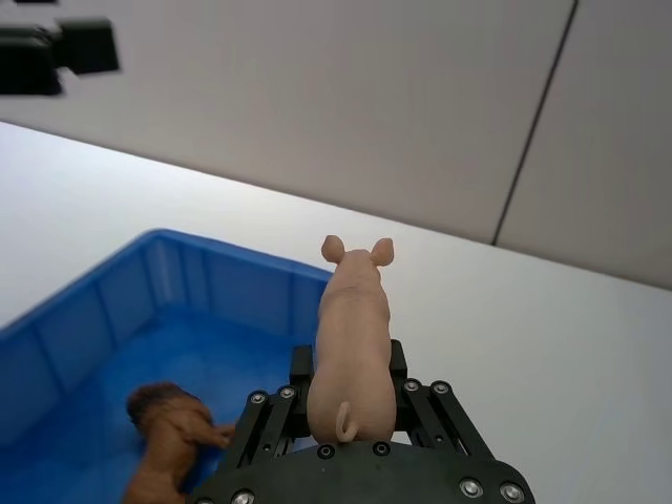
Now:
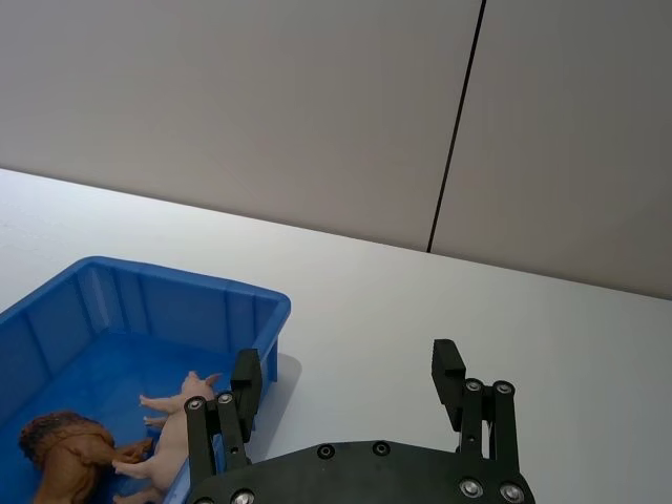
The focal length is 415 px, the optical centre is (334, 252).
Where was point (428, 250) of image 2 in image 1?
[494, 243]
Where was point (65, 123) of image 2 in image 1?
[131, 94]
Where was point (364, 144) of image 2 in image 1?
[435, 127]
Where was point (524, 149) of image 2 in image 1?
[615, 140]
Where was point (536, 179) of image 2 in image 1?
[625, 173]
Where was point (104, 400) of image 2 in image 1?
[166, 374]
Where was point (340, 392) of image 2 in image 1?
hidden
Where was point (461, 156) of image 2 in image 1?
[541, 145]
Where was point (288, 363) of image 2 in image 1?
hidden
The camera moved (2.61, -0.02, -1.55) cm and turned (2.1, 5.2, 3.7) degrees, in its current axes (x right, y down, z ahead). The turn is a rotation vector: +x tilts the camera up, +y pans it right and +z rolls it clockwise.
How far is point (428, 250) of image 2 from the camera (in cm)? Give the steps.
In image 1: (494, 243)
Lens distortion: small
Without the rotation = (494, 243) rotated by (-2.1, -5.2, -3.7) degrees = (452, 249)
Parallax in x = 452 - 428 = 24 px
Pixels from centre = 452 - 334 = 118 px
Depth = (focal length × move right - pixels from centre × move ahead) / parallax = (415 × 2.61 - 118 × (-1.55)) / 24 = (1083.15 - (-182.9)) / 24 = 1266.05 / 24 = 52.8 cm
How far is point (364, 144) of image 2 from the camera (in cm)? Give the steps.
In image 1: (435, 127)
Lens distortion: small
Without the rotation = (435, 127) rotated by (-2.1, -5.2, -3.7) degrees = (388, 140)
Parallax in x = 388 - 364 = 24 px
Pixels from centre = 388 - 334 = 54 px
Depth = (focal length × move right - pixels from centre × move ahead) / parallax = (415 × 2.61 - 54 × (-1.55)) / 24 = (1083.15 - (-83.7)) / 24 = 1166.85 / 24 = 48.6 cm
